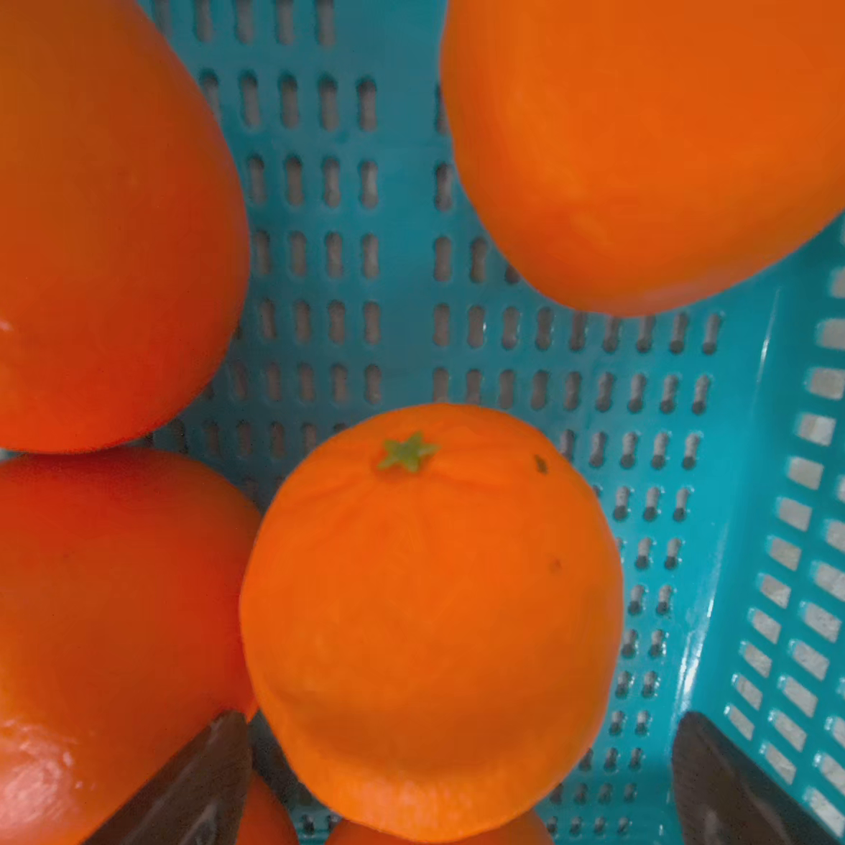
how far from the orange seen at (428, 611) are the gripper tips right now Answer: approximately 3.3 cm
